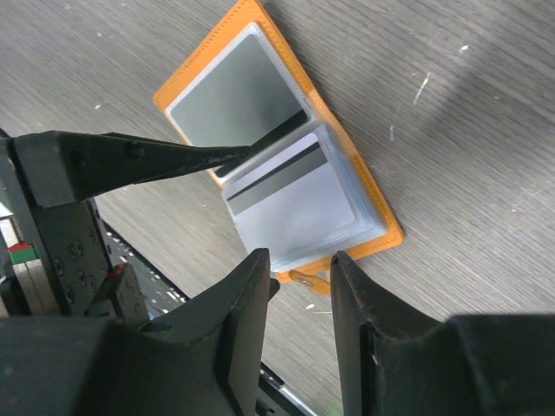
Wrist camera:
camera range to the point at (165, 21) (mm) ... 245
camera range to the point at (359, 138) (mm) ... 205
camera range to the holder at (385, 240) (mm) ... 216
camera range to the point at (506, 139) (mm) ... 166
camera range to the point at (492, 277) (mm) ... 194
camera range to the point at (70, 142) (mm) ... 121
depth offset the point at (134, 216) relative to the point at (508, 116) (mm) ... 188
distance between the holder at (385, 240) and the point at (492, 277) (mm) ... 61
